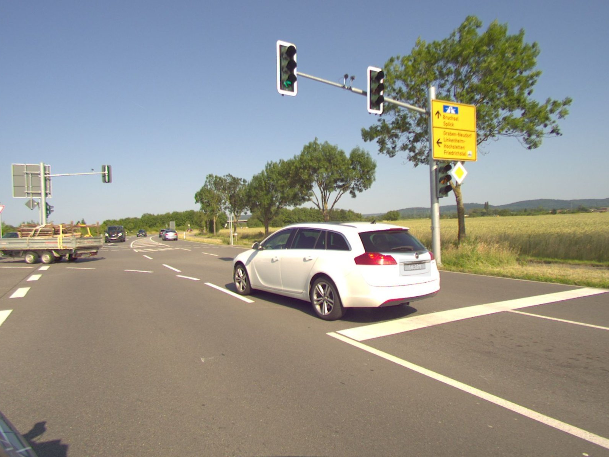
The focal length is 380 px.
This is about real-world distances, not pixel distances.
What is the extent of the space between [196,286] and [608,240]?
2005 centimetres

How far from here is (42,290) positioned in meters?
9.09

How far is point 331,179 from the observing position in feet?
105

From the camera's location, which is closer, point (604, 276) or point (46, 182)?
point (604, 276)

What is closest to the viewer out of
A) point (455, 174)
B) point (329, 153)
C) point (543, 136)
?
point (455, 174)

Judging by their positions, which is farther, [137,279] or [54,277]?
[54,277]

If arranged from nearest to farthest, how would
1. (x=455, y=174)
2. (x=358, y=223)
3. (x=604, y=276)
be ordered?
(x=358, y=223) < (x=604, y=276) < (x=455, y=174)

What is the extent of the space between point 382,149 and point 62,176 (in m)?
22.7

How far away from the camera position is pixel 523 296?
7.63 m

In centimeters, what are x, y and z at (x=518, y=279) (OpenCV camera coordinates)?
(558, 129, 1010)

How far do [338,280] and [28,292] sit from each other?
25.1 ft

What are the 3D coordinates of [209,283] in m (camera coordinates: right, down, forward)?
(-2.48, 1.39, 9.89)

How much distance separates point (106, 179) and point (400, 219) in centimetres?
2827

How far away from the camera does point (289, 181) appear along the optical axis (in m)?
37.2

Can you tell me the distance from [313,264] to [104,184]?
2763cm

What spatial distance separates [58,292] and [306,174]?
25.8m

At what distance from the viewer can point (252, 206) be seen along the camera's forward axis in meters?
52.5

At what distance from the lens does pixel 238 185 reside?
57.6m

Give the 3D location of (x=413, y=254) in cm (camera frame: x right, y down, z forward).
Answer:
(139, 33, 488)

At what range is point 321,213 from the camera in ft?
116

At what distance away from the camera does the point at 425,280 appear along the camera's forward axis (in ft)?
16.0

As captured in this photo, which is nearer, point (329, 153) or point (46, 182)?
point (46, 182)

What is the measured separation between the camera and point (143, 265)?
1509cm
